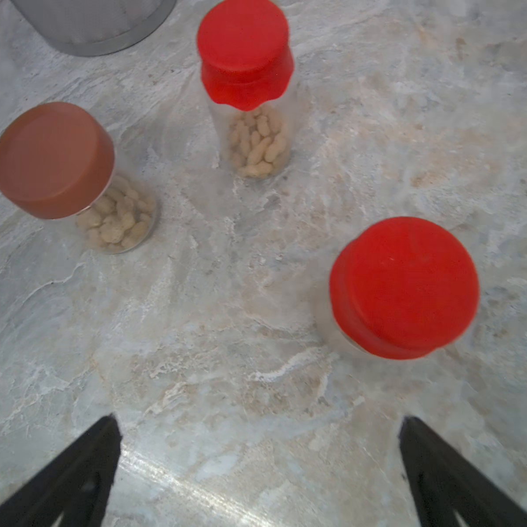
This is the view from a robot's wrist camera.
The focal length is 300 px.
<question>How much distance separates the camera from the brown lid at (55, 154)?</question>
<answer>It's about 216 millimeters away.</answer>
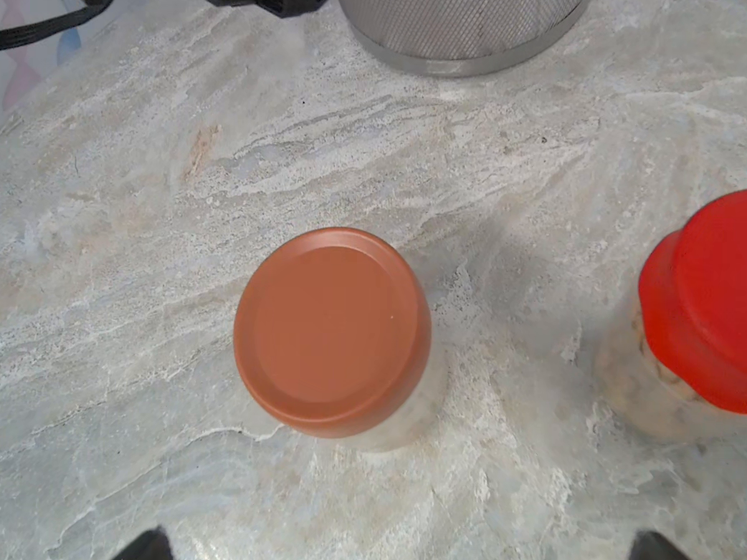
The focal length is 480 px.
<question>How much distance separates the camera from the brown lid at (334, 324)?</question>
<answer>It's about 199 millimeters away.</answer>
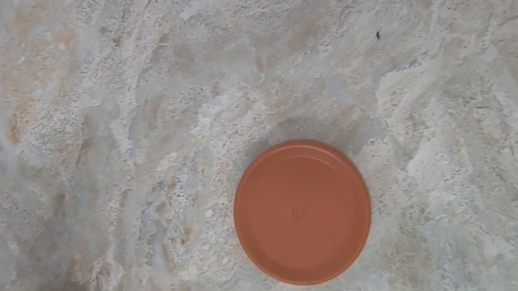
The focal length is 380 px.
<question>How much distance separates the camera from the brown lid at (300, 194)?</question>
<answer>It's about 223 millimeters away.</answer>
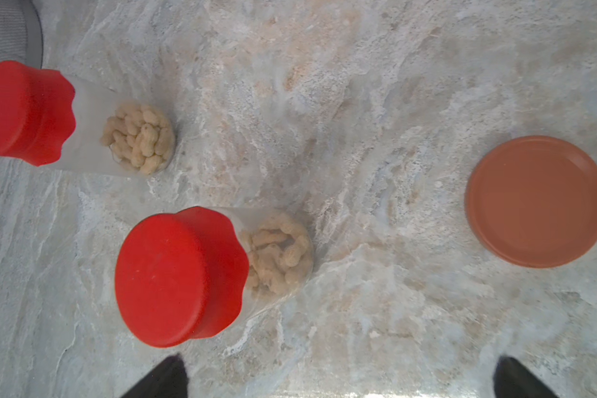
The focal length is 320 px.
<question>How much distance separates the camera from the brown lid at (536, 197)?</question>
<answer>It's about 212 millimeters away.</answer>
